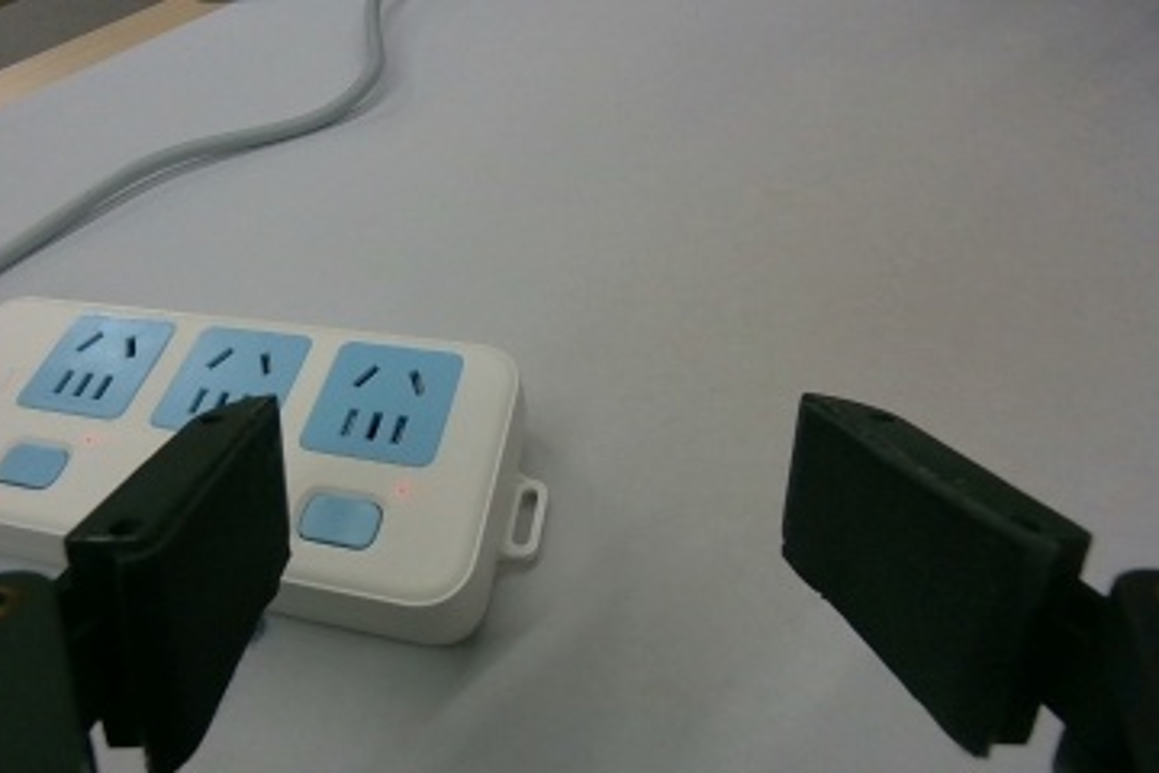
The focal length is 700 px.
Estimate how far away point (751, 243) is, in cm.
24.3
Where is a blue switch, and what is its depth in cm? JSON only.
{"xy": [342, 520], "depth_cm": 15.7}
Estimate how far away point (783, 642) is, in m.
0.16
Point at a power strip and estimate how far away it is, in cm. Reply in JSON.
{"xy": [72, 381], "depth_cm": 19.0}
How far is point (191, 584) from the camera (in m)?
0.07
